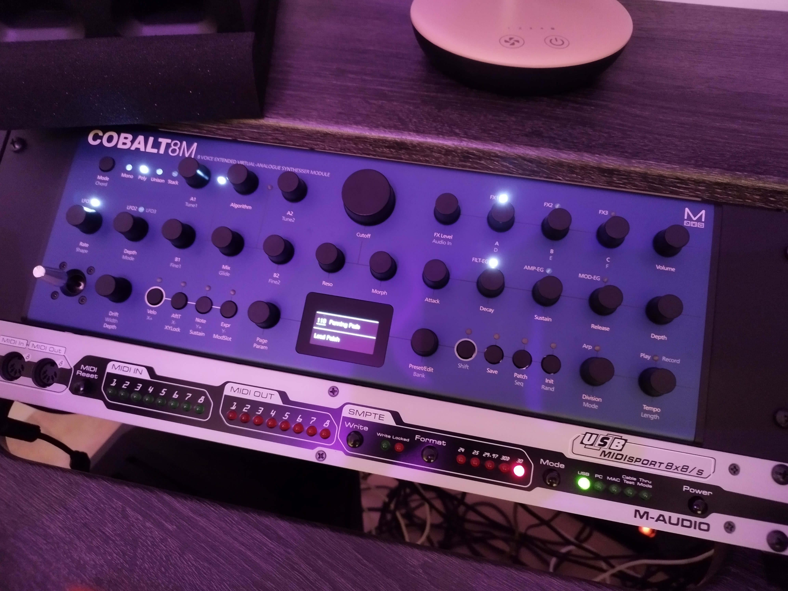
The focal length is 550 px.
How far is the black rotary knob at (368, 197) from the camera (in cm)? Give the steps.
Opposite edges: (368, 168), (368, 225)
Actual span ~ 3.2 cm
Span in the image = 225 - 168 = 57 px
Distance from the camera = focal length * actual span / span in the image = 550 * 3.2 / 57 = 30.9 cm
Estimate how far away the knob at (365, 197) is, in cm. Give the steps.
Opposite edges: (368, 169), (368, 225)
Actual span ~ 3.2 cm
Span in the image = 225 - 169 = 56 px
Distance from the camera = focal length * actual span / span in the image = 550 * 3.2 / 56 = 31.4 cm
